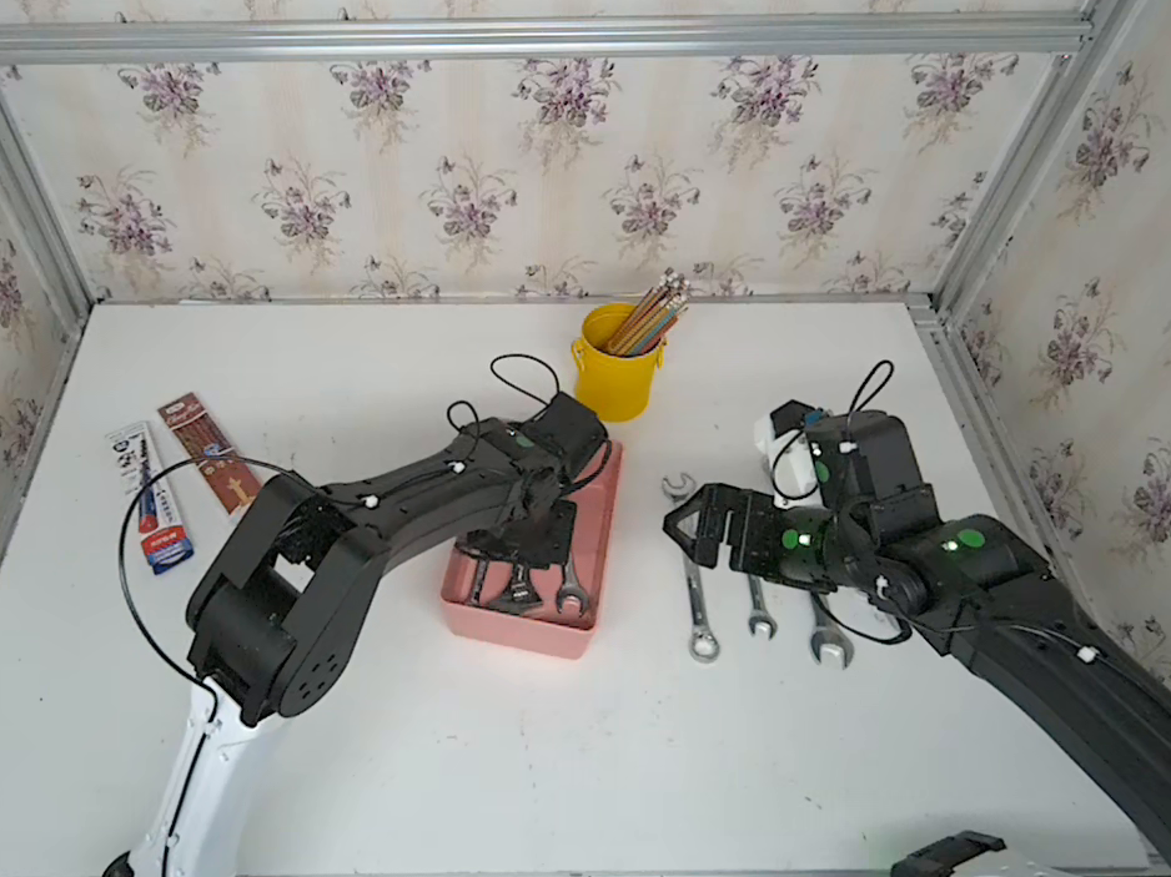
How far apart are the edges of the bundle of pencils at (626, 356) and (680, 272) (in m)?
0.113
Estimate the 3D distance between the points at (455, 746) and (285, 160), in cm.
69.8
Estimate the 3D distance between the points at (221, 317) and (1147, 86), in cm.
110.0
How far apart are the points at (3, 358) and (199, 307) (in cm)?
25.2
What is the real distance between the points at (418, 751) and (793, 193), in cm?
80.4
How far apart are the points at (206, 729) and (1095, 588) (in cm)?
95.9
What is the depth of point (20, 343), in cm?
113.0
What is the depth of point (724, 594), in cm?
95.7
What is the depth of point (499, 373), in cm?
97.1
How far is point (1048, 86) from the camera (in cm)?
102.2
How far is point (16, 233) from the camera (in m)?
1.117
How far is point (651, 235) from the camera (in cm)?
121.1
